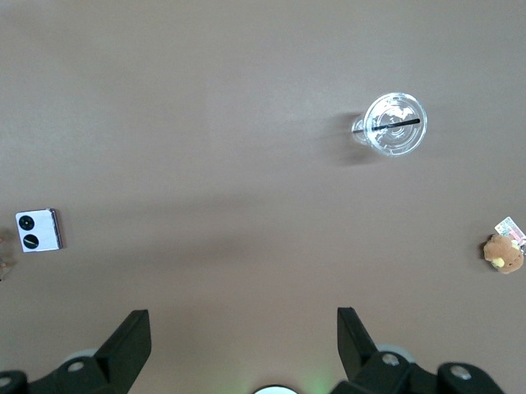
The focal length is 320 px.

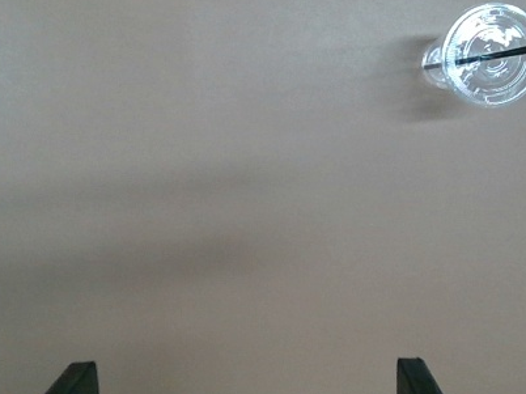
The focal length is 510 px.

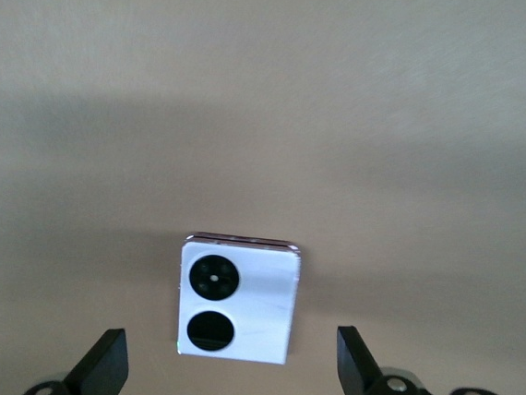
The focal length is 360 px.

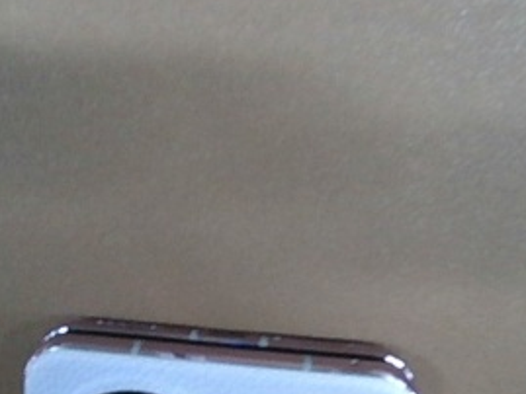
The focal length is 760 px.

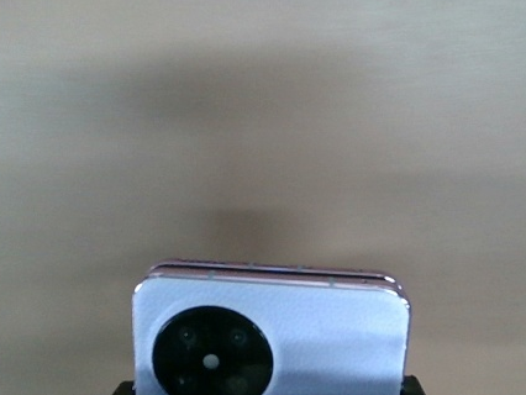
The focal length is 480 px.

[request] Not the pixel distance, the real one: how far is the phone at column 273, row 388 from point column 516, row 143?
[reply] 16 centimeters
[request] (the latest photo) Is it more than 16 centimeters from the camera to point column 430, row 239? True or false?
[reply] true
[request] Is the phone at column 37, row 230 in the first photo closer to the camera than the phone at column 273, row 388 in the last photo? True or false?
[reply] false
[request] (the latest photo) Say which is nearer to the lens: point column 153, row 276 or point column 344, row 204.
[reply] point column 153, row 276
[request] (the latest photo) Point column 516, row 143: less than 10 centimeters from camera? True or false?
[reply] false
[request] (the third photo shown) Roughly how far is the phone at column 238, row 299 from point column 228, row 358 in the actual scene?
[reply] 6 centimeters
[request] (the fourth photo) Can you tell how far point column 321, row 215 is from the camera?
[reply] 14 centimeters
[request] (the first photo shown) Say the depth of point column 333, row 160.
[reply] 63 centimeters
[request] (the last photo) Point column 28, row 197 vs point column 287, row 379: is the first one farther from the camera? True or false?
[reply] true
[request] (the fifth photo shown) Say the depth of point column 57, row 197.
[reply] 24 centimeters
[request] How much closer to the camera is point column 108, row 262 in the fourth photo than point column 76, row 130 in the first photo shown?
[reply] 48 centimeters
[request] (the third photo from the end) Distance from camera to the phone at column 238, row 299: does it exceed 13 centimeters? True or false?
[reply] true
